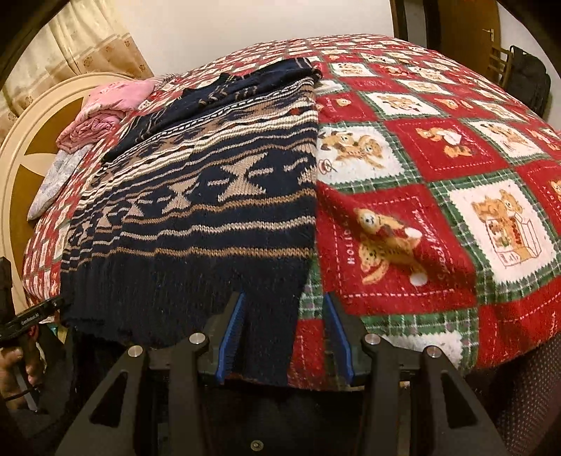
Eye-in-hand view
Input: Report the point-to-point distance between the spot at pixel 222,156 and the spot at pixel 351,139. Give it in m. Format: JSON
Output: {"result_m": 0.125}
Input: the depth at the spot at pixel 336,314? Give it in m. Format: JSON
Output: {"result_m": 0.093}
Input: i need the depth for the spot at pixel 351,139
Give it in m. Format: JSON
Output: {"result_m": 0.169}
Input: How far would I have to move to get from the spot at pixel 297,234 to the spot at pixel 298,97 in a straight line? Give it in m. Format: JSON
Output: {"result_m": 0.192}
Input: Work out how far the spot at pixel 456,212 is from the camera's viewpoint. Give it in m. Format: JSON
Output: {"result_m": 0.104}
